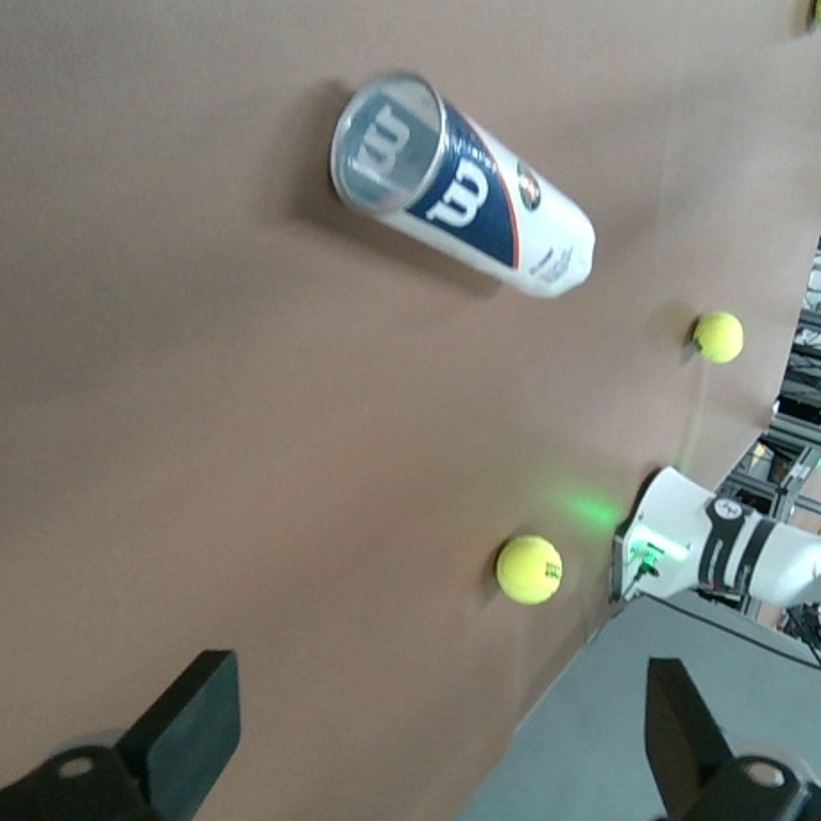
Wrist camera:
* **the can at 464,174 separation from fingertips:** 12 in.
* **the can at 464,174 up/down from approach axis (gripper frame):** Up: 7 in.
